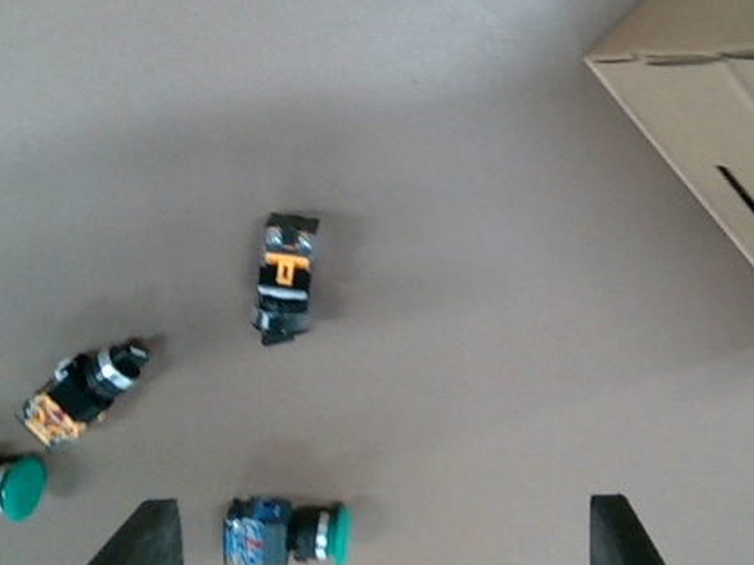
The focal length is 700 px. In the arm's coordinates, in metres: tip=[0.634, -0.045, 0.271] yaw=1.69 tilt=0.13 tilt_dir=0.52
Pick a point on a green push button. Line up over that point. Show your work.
Green push button: pixel (285, 531)
Spot straight below the gripper: (386, 247)
Gap right in the image ≈ -0.070 m
Gap up in the image ≈ -0.177 m
Image right, in the arm's axes = (cos(yaw), sin(yaw)) = (cos(1.69), sin(1.69)) = (-0.119, 0.993)
Image up, in the arm's axes = (-sin(yaw), cos(yaw)) = (-0.993, -0.119)
Move = gap right × image right + gap up × image up = -0.070 × (-0.119, 0.993) + (-0.177) × (-0.993, -0.119) = (0.184, -0.048) m
New position = tip + move = (0.634, -0.045) + (0.184, -0.048) = (0.818, -0.093) m
Distance to move = √(0.184² + (-0.048)²) = 0.190 m
Lined up to begin with (within 0.02 m)? 0.190 ≥ 0.02, so no
